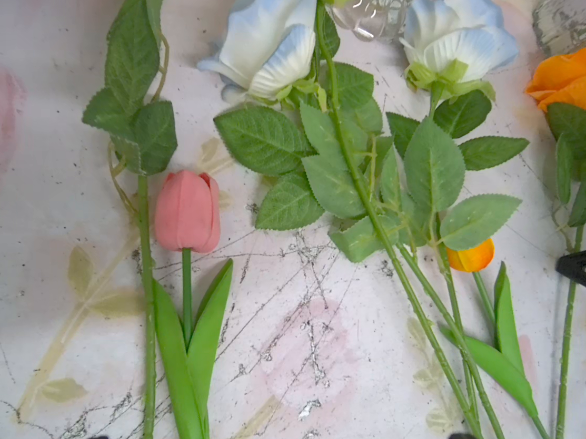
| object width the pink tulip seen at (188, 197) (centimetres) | 3.3 |
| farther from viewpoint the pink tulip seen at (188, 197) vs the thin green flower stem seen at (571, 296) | thin green flower stem |
